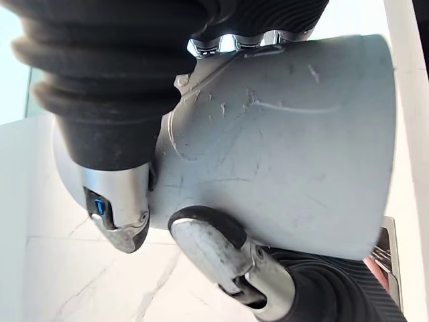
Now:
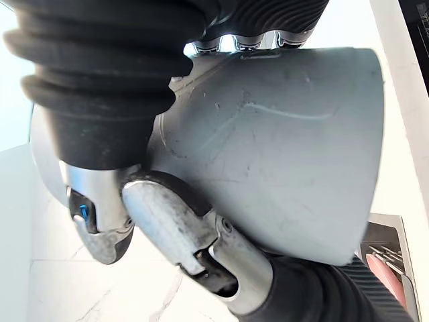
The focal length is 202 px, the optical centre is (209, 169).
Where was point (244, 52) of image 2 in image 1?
on the gripper
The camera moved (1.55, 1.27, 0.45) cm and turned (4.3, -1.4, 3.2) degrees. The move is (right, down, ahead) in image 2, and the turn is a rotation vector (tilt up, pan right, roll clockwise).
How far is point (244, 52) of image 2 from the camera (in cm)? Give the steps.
Same point in image 1: it moves with the camera, so can't triangulate
Estimated depth ≈ 8.0 cm
